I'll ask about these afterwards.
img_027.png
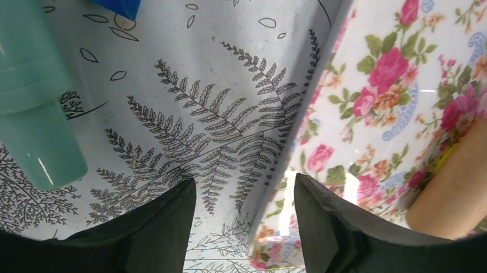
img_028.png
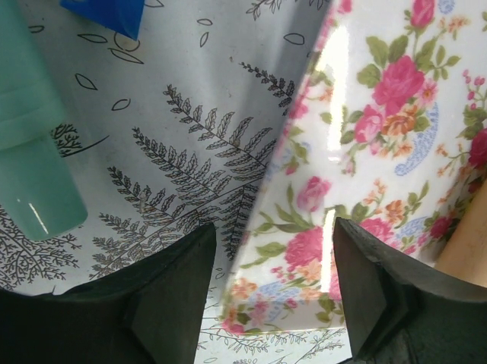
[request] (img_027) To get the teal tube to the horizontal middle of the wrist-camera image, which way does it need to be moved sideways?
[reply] right
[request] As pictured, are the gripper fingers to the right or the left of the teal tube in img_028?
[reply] right
